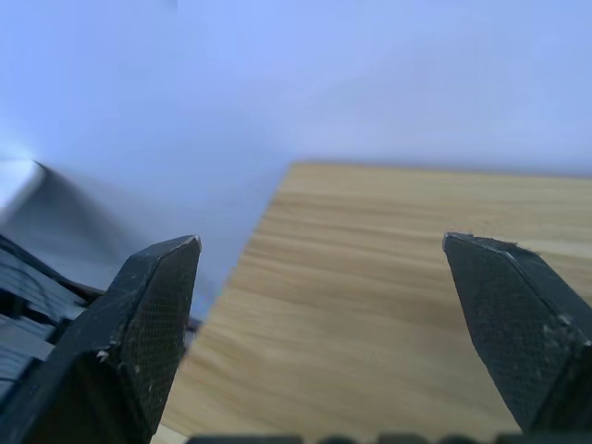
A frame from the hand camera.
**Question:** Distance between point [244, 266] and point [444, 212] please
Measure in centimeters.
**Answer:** 14.3 centimeters

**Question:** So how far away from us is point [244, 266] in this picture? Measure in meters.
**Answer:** 0.266 meters

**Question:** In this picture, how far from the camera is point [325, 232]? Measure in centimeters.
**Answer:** 26.2 centimeters

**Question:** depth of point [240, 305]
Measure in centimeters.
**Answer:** 24.1 centimeters

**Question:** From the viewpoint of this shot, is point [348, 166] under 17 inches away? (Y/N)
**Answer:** Y

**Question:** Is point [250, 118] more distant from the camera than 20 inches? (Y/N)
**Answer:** N

